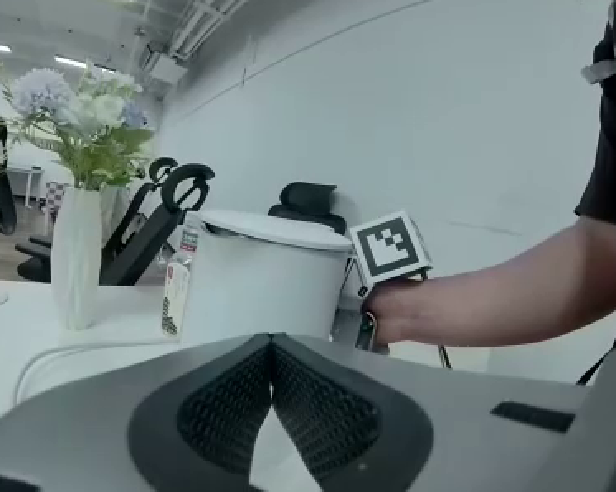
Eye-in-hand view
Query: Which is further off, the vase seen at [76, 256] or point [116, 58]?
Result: Point [116, 58].
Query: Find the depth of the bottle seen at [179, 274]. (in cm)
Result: Roughly 34.1 cm.
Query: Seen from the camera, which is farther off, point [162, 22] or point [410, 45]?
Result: Point [162, 22].
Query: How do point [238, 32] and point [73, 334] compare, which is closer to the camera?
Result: Point [73, 334].
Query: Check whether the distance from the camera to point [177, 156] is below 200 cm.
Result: No.
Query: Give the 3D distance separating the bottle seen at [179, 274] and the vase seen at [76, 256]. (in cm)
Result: Roughly 14.9 cm.
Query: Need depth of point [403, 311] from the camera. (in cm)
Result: Roughly 26.1 cm.
